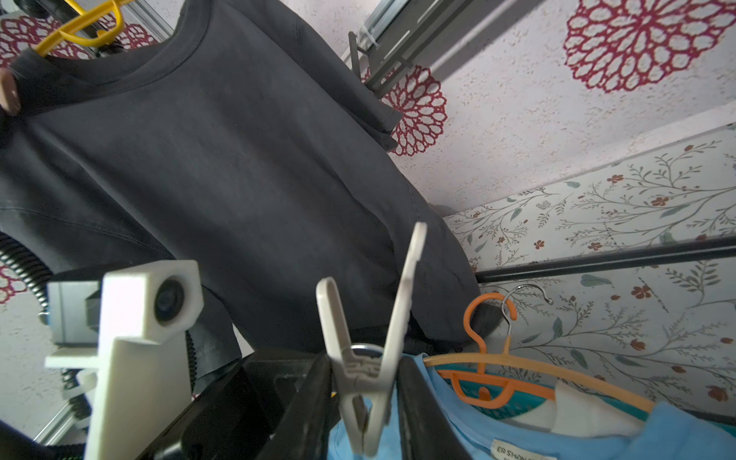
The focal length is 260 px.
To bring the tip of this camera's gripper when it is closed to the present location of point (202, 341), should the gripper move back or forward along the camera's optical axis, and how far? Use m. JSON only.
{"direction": "forward", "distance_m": 0.166}

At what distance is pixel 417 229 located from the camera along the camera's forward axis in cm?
10.3

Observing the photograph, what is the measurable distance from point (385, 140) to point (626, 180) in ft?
1.244

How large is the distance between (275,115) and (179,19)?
0.147 meters

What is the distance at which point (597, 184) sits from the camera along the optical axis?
1.396 feet

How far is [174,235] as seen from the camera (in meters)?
0.285

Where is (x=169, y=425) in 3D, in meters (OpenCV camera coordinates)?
(-0.083, 0.079, 0.109)

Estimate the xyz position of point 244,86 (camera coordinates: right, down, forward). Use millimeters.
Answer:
(-160, -172, 340)

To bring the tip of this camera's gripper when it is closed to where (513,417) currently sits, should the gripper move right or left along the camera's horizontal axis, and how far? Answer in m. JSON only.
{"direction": "right", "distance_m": 0.130}

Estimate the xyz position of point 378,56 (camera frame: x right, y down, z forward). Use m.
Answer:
(0.024, -0.271, 0.443)

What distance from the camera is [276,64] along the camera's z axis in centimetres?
35.1

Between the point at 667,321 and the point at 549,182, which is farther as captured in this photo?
the point at 549,182

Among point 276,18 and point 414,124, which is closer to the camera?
point 276,18

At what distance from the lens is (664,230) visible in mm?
318

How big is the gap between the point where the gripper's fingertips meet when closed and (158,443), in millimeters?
87

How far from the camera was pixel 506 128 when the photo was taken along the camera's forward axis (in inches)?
19.59

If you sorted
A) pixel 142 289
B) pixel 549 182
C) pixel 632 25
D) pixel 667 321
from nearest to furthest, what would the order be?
pixel 142 289 → pixel 667 321 → pixel 632 25 → pixel 549 182

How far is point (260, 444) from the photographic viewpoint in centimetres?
13.5

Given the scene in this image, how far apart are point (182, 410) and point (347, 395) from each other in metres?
0.089

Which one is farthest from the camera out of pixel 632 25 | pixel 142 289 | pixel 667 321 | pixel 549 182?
pixel 549 182

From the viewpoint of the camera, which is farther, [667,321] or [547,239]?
[547,239]

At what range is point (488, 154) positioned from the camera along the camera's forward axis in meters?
0.546

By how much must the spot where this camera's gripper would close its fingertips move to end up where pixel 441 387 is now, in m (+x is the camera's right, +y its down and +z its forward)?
(0.079, 0.106, 0.171)

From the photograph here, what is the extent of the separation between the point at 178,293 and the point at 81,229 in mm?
231

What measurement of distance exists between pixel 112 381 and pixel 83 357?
0.019 m

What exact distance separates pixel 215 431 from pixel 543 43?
55.9cm

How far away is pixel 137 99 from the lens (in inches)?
11.08
